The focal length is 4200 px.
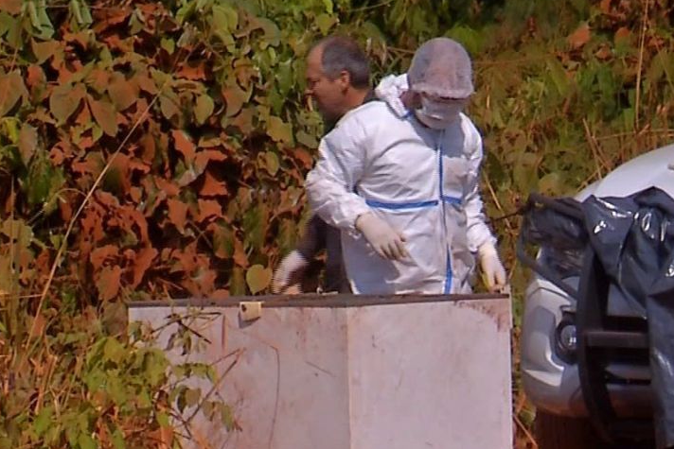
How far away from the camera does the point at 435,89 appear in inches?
551

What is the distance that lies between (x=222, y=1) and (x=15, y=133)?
7.34 ft

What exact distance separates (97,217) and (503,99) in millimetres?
6224

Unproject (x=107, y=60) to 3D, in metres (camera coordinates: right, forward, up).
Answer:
(-1.00, 18.41, 0.72)

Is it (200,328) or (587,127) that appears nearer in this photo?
(200,328)

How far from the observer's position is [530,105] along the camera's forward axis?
23772 millimetres

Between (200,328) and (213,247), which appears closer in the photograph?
(200,328)

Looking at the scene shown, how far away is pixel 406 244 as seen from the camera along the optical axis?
14.3m

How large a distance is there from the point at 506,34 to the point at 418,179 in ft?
38.6

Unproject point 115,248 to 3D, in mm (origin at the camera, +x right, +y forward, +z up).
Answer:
(-938, 17836, -100)

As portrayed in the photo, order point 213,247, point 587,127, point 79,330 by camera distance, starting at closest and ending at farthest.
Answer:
point 79,330, point 213,247, point 587,127

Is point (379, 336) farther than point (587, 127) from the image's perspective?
No

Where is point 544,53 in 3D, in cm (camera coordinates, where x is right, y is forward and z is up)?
(126, 2561, 104)

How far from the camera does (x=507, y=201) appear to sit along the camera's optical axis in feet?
69.3

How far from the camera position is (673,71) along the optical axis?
25.0m

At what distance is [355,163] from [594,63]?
1104 centimetres

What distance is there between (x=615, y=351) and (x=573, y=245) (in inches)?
17.8

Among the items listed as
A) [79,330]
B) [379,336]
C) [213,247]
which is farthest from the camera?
[213,247]

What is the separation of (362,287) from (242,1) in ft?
18.5

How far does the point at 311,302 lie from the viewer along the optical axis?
42.1 ft

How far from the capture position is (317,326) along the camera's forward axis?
12560 mm

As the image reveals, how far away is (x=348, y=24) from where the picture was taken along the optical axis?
996 inches

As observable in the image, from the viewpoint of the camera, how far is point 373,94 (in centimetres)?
1533
